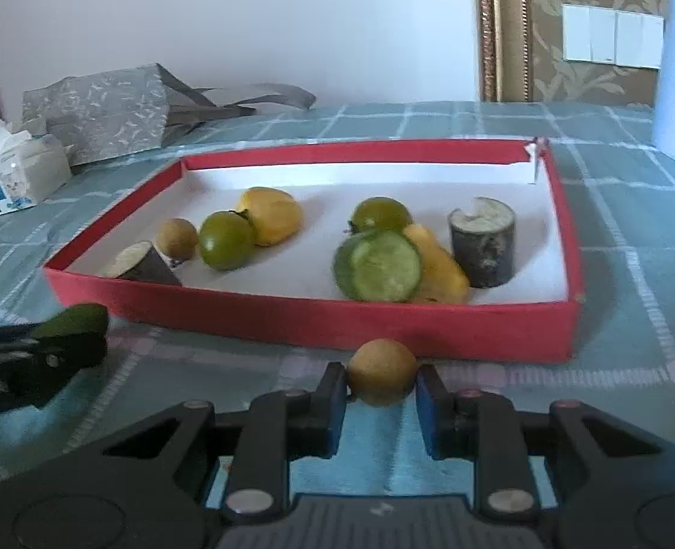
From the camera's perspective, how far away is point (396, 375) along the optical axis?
0.14 m

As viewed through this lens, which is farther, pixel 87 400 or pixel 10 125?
pixel 10 125

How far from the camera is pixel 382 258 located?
18.0cm

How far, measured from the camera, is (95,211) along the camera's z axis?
0.42 meters

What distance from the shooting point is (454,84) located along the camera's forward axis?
2.323ft

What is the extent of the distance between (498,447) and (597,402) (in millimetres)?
117

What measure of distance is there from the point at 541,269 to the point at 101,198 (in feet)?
1.47

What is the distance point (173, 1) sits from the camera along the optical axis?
2.370 feet

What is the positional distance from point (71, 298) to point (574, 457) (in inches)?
11.54

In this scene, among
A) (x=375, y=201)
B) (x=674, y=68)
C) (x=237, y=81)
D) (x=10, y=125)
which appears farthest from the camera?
(x=237, y=81)

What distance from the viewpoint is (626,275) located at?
21.8cm

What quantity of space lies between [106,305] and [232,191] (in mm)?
178

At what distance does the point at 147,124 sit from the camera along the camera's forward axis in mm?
543

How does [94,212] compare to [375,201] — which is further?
[94,212]

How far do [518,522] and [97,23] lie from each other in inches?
43.00

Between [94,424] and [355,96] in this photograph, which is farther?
[355,96]

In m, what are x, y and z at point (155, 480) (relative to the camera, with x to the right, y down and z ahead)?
(-0.029, 0.032, 0.060)

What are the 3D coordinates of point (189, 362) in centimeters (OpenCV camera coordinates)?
(-7.6, 4.4, 21.6)

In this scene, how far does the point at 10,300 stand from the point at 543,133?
0.54 m

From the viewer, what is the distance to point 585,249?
24.6 cm

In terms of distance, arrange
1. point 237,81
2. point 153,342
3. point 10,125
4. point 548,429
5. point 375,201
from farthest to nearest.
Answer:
point 237,81, point 10,125, point 375,201, point 153,342, point 548,429

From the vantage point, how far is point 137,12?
0.75 metres

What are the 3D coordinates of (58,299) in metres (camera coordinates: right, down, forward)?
(-0.208, 0.019, 0.283)
